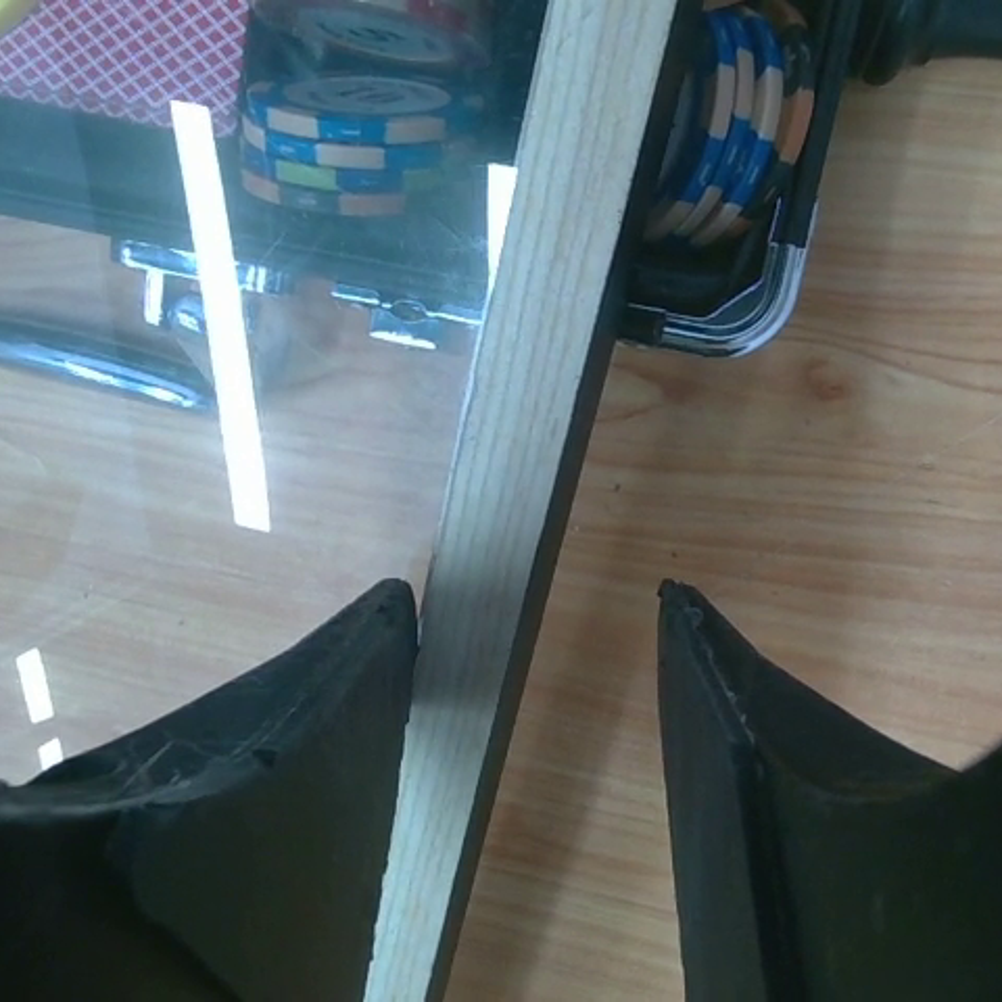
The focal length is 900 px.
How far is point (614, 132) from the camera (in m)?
0.113
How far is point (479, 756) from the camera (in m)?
0.143
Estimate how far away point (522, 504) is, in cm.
12.9
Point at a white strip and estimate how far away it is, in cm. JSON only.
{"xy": [193, 130], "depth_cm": 16.2}
